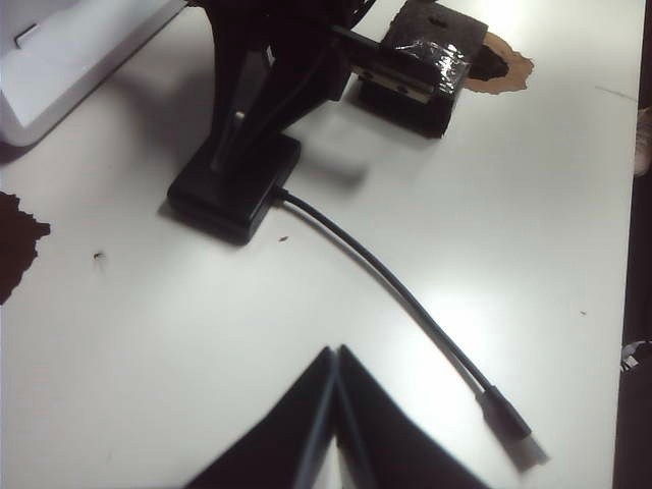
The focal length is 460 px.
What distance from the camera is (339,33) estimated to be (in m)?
0.218

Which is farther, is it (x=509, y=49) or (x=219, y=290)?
(x=509, y=49)

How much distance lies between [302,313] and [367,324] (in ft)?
0.117

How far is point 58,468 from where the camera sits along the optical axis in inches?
7.93

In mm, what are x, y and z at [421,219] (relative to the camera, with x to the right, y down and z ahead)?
(54, -16, 288)

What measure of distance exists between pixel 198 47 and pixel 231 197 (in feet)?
0.472

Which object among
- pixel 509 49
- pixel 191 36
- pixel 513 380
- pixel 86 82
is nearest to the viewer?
pixel 513 380

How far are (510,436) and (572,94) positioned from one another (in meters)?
0.273

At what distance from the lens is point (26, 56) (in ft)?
0.933

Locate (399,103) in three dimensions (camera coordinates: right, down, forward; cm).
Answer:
(4.5, -9.8, 31.7)

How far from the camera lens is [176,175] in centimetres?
27.6

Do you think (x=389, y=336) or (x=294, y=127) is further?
(x=294, y=127)

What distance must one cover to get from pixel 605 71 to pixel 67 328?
1.419 ft

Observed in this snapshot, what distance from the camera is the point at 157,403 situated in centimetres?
21.8

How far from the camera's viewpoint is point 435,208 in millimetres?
293

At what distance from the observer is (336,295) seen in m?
0.255

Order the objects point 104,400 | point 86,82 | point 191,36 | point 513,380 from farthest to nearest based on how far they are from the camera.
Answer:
point 191,36
point 86,82
point 513,380
point 104,400

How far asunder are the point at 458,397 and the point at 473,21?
276 mm

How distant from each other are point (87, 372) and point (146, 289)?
0.154ft

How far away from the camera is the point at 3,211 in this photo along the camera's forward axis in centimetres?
25.2

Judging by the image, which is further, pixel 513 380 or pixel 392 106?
pixel 392 106

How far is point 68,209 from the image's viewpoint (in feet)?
0.843

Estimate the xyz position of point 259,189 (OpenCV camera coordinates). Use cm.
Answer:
(-4.2, -3.1, 25.7)
